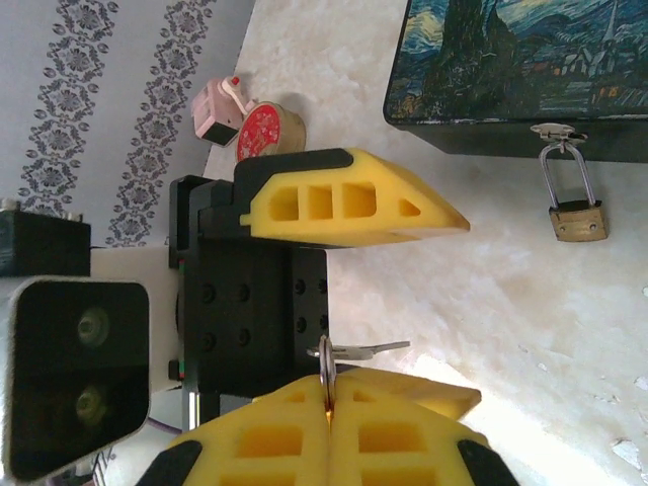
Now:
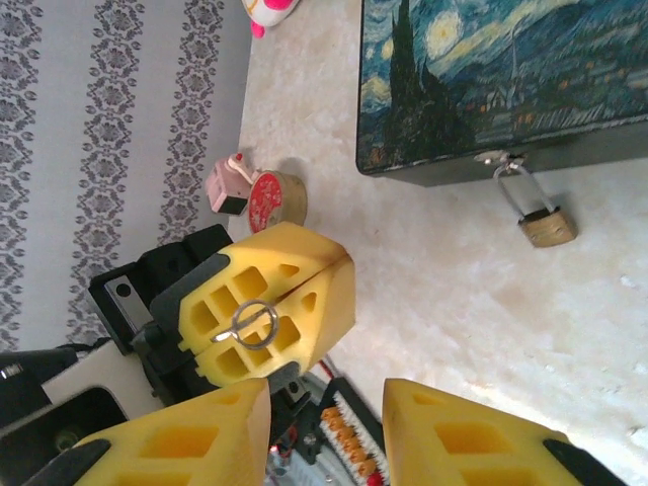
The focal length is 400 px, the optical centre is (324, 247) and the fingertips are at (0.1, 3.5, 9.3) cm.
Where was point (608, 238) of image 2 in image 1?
[640, 244]
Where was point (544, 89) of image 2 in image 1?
[642, 60]
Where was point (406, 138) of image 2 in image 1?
[452, 90]
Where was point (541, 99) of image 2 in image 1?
[635, 72]
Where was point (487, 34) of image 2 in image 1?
out of view
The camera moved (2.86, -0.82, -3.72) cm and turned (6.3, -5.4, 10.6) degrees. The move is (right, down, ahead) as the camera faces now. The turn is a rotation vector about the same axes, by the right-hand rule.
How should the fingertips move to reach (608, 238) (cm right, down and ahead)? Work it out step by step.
Match in image 1: (640, 244)
Lens distortion: small
Corrected for the turn = (640, 244) rotated by (-6.3, 5.4, -10.6) degrees = (703, 223)
Disparity in x = 703 - 608 = 95 px
Pixels from centre = 703 - 324 = 379 px
Depth = (focal length * move right - pixels from centre * move ahead) / disparity = (400 * 2.86 - 379 * (-3.72)) / 95 = (1144 - (-1409.88)) / 95 = 2553.88 / 95 = 26.9 cm
Right of the camera ≈ 19.4 cm
Down from the camera ≈ -0.6 cm
Offset = (right, down, depth) - fingertips = (19.4, -0.6, 26.9) - (0.1, 3.5, 9.3) = (19.3, -4.1, 17.6) cm
Between the fingers? no
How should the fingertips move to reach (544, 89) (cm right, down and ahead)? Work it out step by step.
Match in image 1: (642, 60)
Lens distortion: small
Corrected for the turn = (642, 60) rotated by (-6.3, 5.4, -10.6) degrees = (650, 40)
Disparity in x = 650 - 544 = 106 px
Pixels from centre = 650 - 324 = 326 px
Depth = (focal length * move right - pixels from centre * move ahead) / disparity = (400 * 2.86 - 326 * (-3.72)) / 106 = (1144 - (-1212.72)) / 106 = 2356.72 / 106 = 22.2 cm
Right of the camera ≈ 12.4 cm
Down from the camera ≈ -8.9 cm
Offset = (right, down, depth) - fingertips = (12.4, -8.9, 22.2) - (0.1, 3.5, 9.3) = (12.3, -12.4, 12.9) cm
Between the fingers? no
